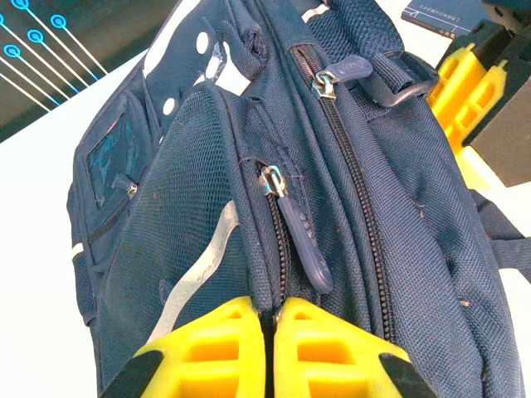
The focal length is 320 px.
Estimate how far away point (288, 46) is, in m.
0.12
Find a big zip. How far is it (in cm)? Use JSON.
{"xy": [319, 79], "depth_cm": 11.2}
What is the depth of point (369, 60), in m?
0.12
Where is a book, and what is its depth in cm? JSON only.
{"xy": [450, 18], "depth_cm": 38.2}
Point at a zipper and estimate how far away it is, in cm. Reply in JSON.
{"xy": [274, 184], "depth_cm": 9.4}
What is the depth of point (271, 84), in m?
0.12
